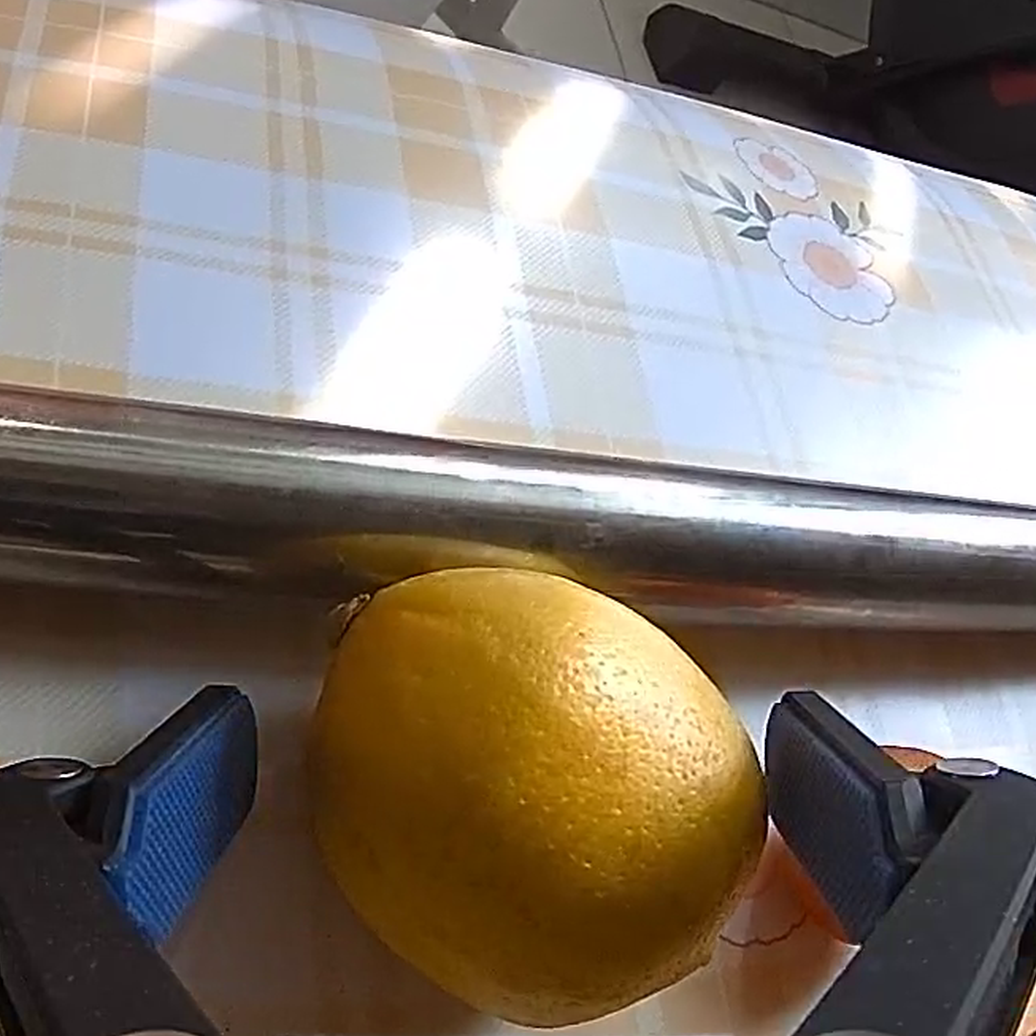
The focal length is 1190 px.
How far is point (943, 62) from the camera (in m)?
1.13
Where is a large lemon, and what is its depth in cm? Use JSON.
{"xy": [541, 800], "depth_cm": 13.0}
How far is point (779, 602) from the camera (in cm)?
20.4
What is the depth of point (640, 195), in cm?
28.4
